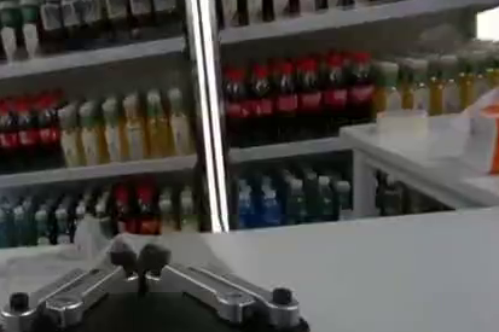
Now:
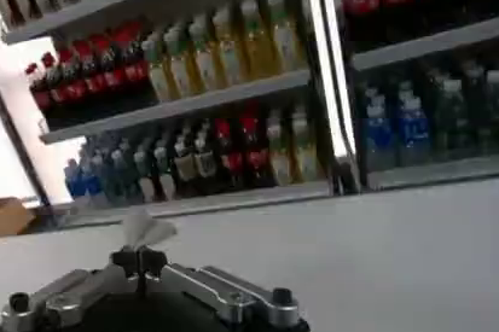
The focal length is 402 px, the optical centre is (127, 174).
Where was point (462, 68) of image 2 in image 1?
[303, 172]
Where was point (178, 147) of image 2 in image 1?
[78, 210]
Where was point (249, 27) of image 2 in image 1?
[152, 113]
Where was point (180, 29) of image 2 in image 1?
[94, 105]
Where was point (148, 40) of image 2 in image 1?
[64, 109]
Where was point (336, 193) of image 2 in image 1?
hidden
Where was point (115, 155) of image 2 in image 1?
[17, 211]
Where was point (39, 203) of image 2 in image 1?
out of view
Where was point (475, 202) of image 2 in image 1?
[302, 238]
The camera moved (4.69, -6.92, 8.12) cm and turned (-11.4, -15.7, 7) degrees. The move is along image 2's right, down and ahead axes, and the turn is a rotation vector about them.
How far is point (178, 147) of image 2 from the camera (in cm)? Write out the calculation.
Same point in image 1: (78, 210)
Lens distortion: small
Without the rotation = (78, 210) rotated by (11.4, 15.7, -7) degrees = (189, 128)
Shift in y = 128 - 147 = -19 px
Pixels from centre = 128 - 174 = -46 px
Depth = (focal length * move down - pixels from centre * move ahead) / shift = (402 * (-6.92) - (-46) * 8.12) / (-19) = (-2781.84 - (-373.52)) / (-19) = -2408.32 / (-19) = 126.8 cm
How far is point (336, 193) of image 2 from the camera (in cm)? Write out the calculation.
Same point in image 1: hidden, so can't triangulate
Estimated depth: about 106.7 cm
